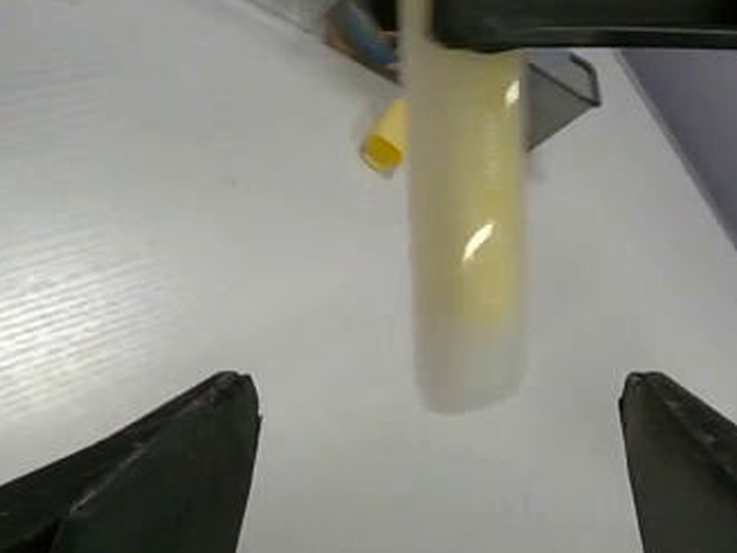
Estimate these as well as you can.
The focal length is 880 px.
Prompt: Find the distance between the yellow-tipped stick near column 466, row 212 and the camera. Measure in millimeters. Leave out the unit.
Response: 152

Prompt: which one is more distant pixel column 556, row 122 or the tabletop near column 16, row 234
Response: pixel column 556, row 122

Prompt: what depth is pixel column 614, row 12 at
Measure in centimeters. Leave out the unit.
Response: 15.3

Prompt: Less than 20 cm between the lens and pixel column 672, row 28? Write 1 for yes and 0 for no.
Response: 1

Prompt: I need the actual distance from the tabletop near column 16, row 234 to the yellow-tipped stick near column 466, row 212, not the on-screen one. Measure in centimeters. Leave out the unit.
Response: 24.6

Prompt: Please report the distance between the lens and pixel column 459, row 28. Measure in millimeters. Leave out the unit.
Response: 140

